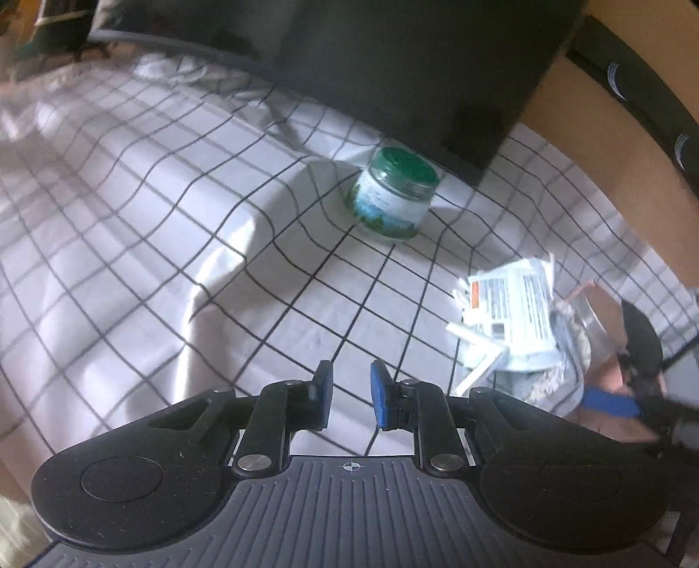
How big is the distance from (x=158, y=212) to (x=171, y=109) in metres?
0.144

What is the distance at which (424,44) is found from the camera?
247 mm

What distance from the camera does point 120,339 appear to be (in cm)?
16.9

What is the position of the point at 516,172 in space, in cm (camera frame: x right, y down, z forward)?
(22.5, -16.1, 38.5)

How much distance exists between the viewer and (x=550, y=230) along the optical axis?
40.8 cm

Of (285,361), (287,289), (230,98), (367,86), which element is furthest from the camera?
(230,98)

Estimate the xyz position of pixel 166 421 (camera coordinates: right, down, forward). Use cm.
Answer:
(-4.7, 3.3, 6.9)

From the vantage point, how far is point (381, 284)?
29.8cm

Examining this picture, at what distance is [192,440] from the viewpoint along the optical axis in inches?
2.43

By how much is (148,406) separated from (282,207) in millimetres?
185

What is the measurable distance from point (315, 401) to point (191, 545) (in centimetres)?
6.3

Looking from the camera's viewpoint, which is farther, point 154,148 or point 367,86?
point 367,86

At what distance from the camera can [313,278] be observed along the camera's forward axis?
270 mm

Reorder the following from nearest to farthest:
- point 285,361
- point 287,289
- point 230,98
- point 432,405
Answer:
point 432,405 → point 285,361 → point 287,289 → point 230,98

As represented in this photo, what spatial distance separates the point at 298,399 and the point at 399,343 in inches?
6.85

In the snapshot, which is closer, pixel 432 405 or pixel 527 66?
pixel 432 405

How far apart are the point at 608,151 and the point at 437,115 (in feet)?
0.963

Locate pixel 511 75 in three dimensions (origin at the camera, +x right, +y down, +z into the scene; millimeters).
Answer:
(155, -208, 237)

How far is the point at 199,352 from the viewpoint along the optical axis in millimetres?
181

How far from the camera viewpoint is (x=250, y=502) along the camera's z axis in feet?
0.155

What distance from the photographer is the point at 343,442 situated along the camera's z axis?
7.32 inches
